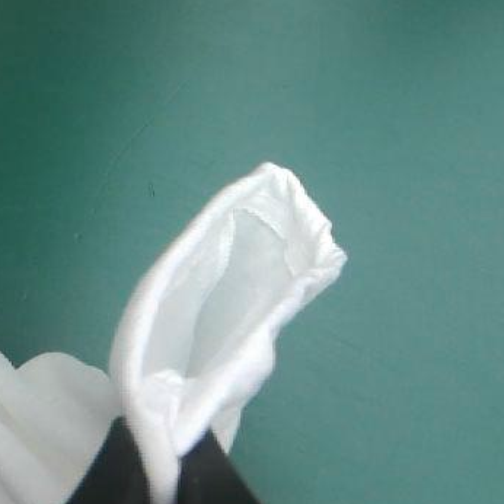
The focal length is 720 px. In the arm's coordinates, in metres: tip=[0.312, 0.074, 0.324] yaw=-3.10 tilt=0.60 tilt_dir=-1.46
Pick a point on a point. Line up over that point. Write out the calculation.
Point: pixel (158, 450)
Spot straight below the gripper: (176, 460)
Error right in the image ≈ 0.000 m
Error up in the image ≈ 0.002 m
Image right, in the arm's axes = (cos(yaw), sin(yaw)) = (cos(-3.10), sin(-3.10)) = (-0.999, -0.042)
Image up, in the arm's axes = (-sin(yaw), cos(yaw)) = (0.042, -0.999)
Move = error right * image right + error up * image up = 0.000 * (-0.999, -0.042) + 0.002 * (0.042, -0.999) = (0.000, -0.002) m
Goal = tip + move = (0.312, 0.074) + (0.000, -0.002) = (0.312, 0.072) m
Length of the move = sqrt(0.000^2 + (-0.002)^2) = 0.002 m
Lined up already (within 0.02 m)? 0.002 < 0.02, so yes
